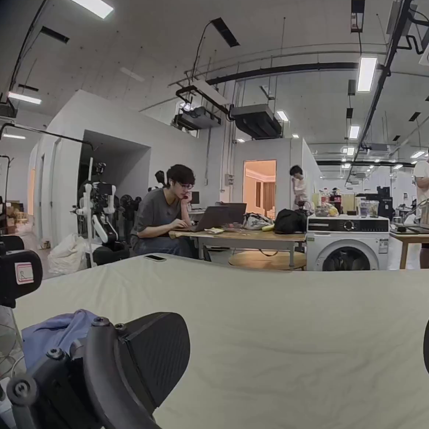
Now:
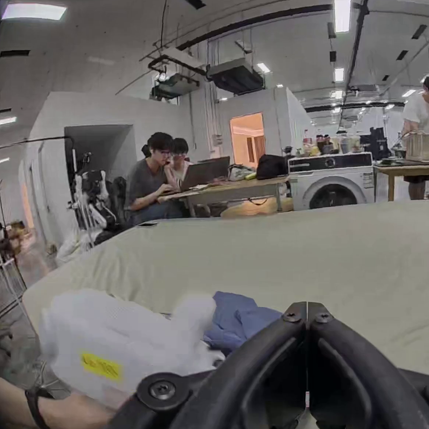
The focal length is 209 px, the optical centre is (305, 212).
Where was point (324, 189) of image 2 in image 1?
[338, 250]
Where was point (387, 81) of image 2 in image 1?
[397, 141]
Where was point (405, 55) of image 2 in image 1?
[418, 117]
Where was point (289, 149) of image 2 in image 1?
[302, 202]
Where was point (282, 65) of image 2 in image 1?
[300, 116]
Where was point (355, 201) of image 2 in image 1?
[368, 264]
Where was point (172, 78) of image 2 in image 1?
[196, 110]
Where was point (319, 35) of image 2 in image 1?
[340, 91]
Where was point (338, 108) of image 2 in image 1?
[348, 164]
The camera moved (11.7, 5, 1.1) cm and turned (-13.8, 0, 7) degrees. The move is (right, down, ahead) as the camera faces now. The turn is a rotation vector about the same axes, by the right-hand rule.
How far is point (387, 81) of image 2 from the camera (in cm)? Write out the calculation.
Same point in image 1: (397, 141)
Lens distortion: too large to triangulate
Depth by eye ≈ 705.6 cm
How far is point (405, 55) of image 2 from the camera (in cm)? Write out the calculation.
Same point in image 1: (418, 117)
Lens distortion: too large to triangulate
Depth by eye ≈ 625.3 cm
